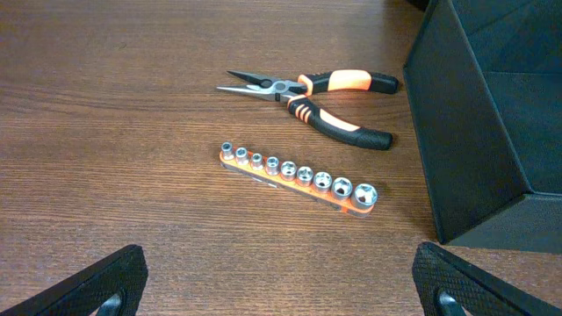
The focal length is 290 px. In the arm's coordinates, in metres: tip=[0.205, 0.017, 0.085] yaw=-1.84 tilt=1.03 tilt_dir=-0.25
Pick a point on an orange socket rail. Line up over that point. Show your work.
Orange socket rail: at (274, 180)
Spot straight below the gripper: (282, 298)
Error right in the image ≈ -0.007 m
Error up in the image ≈ 0.080 m
Image right, in the arm's axes = (cos(yaw), sin(yaw)) = (cos(-1.84), sin(-1.84)) = (-0.266, -0.964)
Image up, in the arm's axes = (-sin(yaw), cos(yaw)) = (0.964, -0.266)
Move = error right × image right + error up × image up = -0.007 × (-0.266, -0.964) + 0.080 × (0.964, -0.266) = (0.079, -0.015) m
Goal = tip + move = (0.205, 0.017) + (0.079, -0.015) = (0.284, 0.002) m
Length of the move = √(0.079² + (-0.015)²) = 0.080 m
Lined up already (within 0.02 m)? 0.080 ≥ 0.02, so no
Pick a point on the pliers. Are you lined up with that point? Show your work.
Pliers: at (270, 88)
Spot straight below the gripper: (282, 298)
Error right in the image ≈ -0.013 m
Error up in the image ≈ 0.174 m
Image right, in the arm's axes = (cos(yaw), sin(yaw)) = (cos(-1.84), sin(-1.84)) = (-0.266, -0.964)
Image up, in the arm's axes = (-sin(yaw), cos(yaw)) = (0.964, -0.266)
Move = error right × image right + error up × image up = -0.013 × (-0.266, -0.964) + 0.174 × (0.964, -0.266) = (0.171, -0.034) m
Goal = tip + move = (0.205, 0.017) + (0.171, -0.034) = (0.376, -0.017) m
Length of the move = √(0.171² + (-0.034)²) = 0.174 m
Lined up (within 0.02 m)? 0.174 ≥ 0.02, so no
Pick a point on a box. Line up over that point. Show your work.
Box: at (472, 146)
Spot straight below the gripper: (282, 298)
Error right in the image ≈ 0.109 m
Error up in the image ≈ 0.072 m
Image right, in the arm's axes = (cos(yaw), sin(yaw)) = (cos(-1.84), sin(-1.84)) = (-0.266, -0.964)
Image up, in the arm's axes = (-sin(yaw), cos(yaw)) = (0.964, -0.266)
Move = error right × image right + error up × image up = 0.109 × (-0.266, -0.964) + 0.072 × (0.964, -0.266) = (0.040, -0.124) m
Goal = tip + move = (0.205, 0.017) + (0.040, -0.124) = (0.245, -0.107) m
Length of the move = √(0.040² + (-0.124)²) = 0.130 m
Lined up already (within 0.02 m)? 0.130 ≥ 0.02, so no
